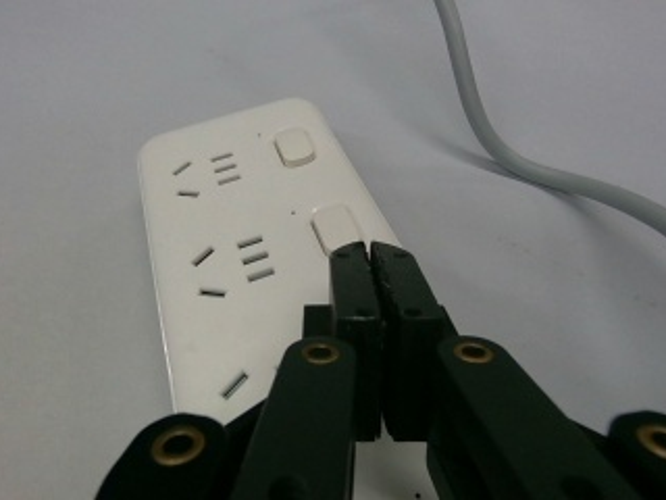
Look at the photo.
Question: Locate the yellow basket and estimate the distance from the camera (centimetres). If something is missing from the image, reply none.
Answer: none

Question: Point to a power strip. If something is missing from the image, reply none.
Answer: (x=221, y=251)

